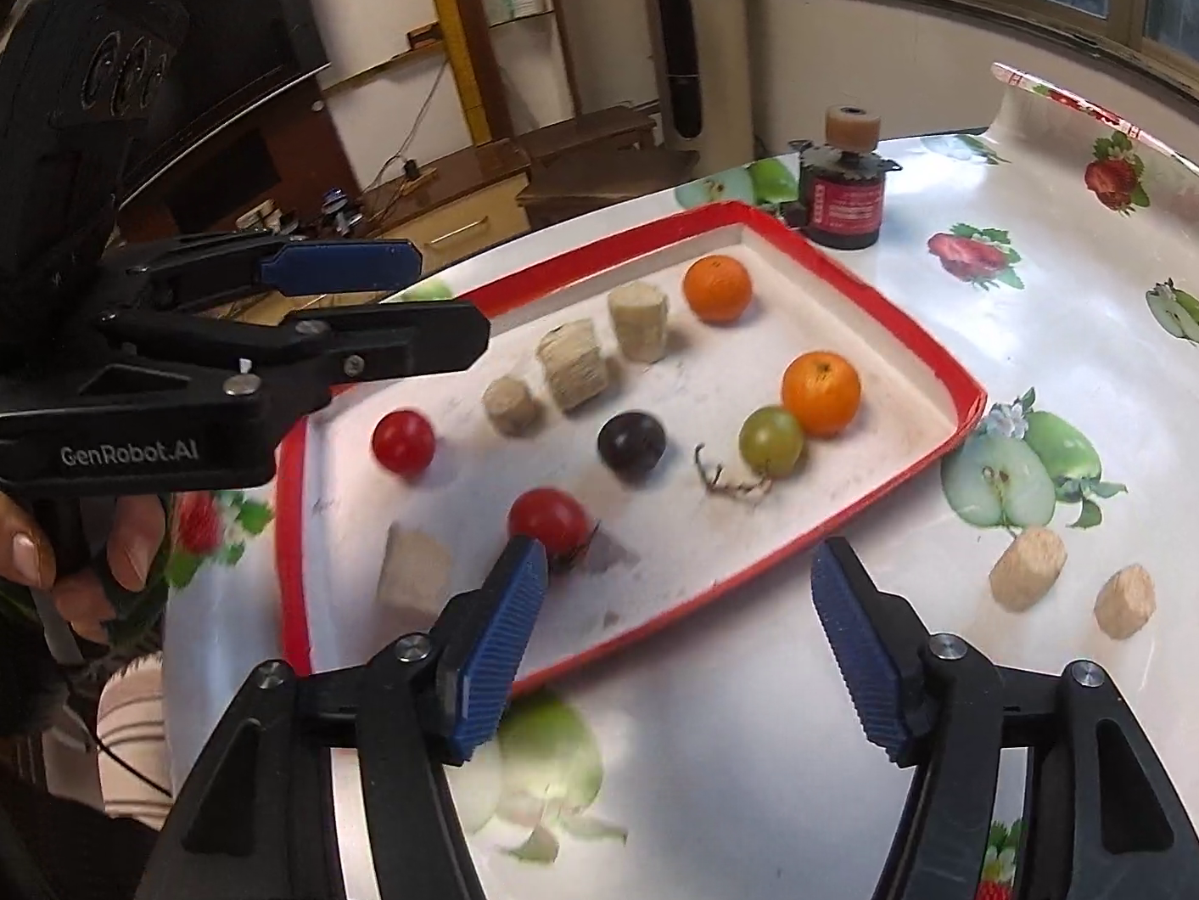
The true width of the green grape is 1.0 in.
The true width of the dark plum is 1.1 in.
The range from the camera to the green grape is 7.8 in.
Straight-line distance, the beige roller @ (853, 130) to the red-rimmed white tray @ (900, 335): 5.2 in.
